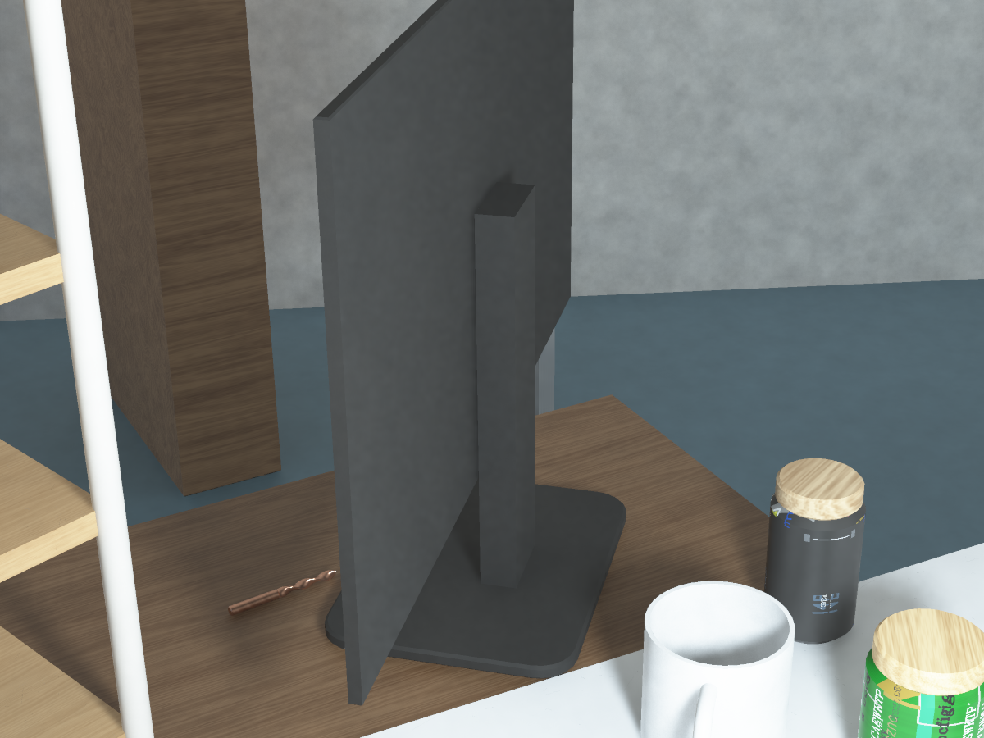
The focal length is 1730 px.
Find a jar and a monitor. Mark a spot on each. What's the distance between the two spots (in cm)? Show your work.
Jar: pixel (816, 546), depth ≈ 108.6 cm
Monitor: pixel (453, 348), depth ≈ 104.3 cm
Gap in the image plane ≈ 25.8 cm
Depth gap = 108.6 − 104.3 = 4.3 cm
Distance = √(gap in the image plane² + depth gap²) = √(25.8² + 4.3²) = 26.2 cm
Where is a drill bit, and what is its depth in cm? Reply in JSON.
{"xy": [278, 593], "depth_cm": 117.8}
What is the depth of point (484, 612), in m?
1.146
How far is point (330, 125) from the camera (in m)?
0.783
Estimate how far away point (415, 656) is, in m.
1.112
